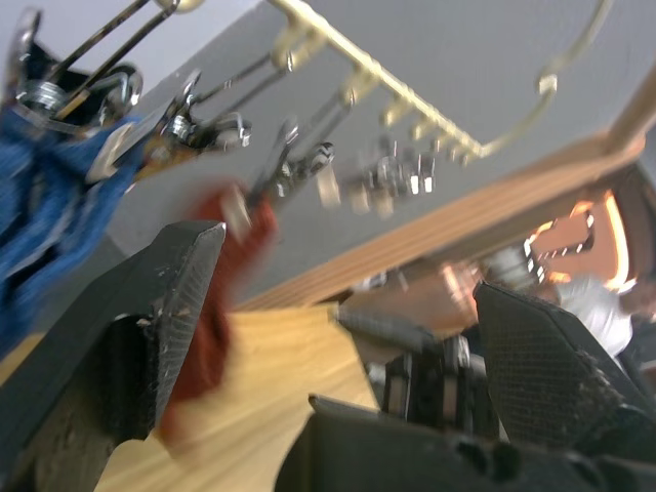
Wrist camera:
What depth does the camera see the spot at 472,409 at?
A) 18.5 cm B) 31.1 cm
A) 18.5 cm
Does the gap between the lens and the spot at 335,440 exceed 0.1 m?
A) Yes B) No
B) No
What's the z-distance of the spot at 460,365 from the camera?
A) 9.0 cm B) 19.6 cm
B) 19.6 cm
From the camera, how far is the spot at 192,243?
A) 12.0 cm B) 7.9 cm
B) 7.9 cm
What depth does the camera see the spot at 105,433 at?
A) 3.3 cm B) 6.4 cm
B) 6.4 cm
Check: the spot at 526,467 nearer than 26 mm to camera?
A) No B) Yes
A) No
